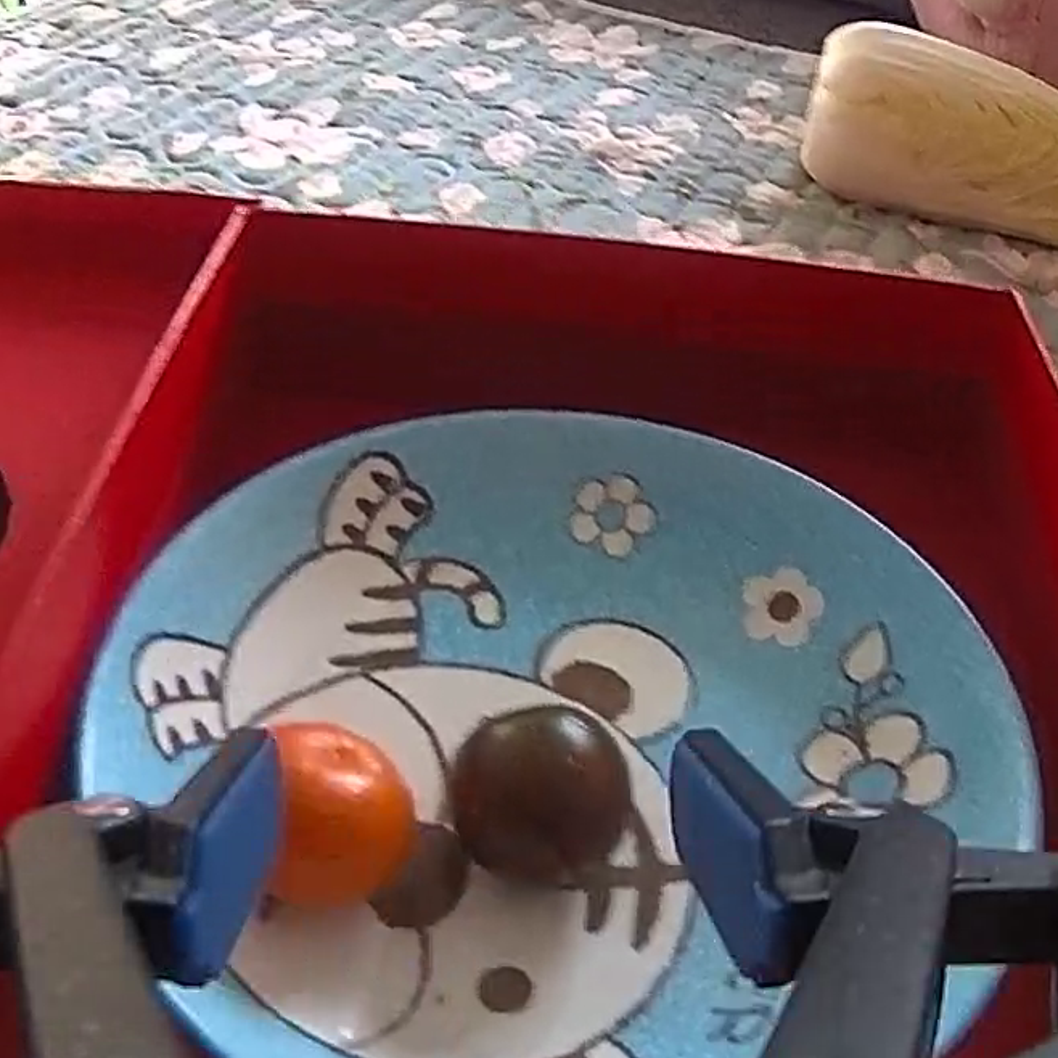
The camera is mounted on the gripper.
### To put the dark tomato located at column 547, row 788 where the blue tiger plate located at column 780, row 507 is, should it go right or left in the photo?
right

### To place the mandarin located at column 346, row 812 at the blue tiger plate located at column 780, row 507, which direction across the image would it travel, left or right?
right

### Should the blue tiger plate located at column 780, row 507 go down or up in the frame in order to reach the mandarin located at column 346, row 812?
down

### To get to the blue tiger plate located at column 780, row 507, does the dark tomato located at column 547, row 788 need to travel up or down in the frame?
up

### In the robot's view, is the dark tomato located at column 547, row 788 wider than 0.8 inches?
Yes.

